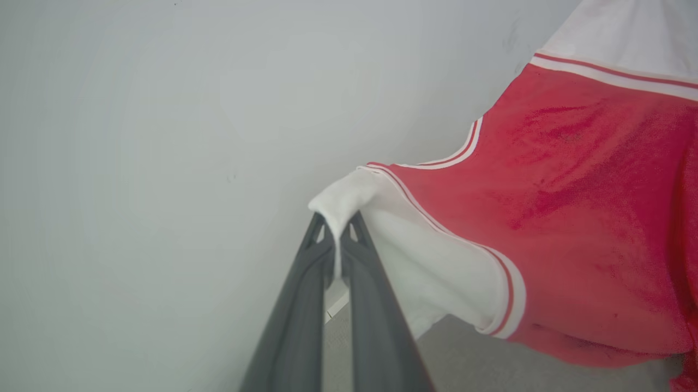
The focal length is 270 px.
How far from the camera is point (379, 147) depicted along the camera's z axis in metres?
0.489

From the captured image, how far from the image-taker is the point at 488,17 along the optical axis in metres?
0.479

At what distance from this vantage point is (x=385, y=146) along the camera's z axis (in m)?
0.493

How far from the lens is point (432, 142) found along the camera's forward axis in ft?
1.718
